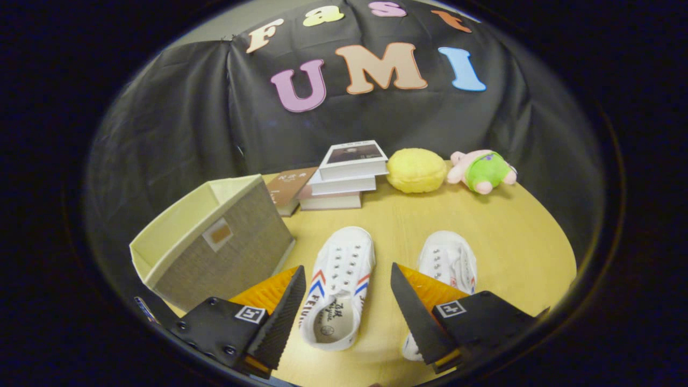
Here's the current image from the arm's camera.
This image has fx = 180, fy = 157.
**Question:** Give me the range from the camera to the spot at column 267, row 80.
**Answer:** 675 mm

**Question:** Checking: how far is the spot at column 346, row 173 from my camera right now?
**Answer:** 425 mm

**Question:** Which of these two is further from the camera: the spot at column 413, row 198, the spot at column 416, row 129?
**Answer:** The spot at column 416, row 129

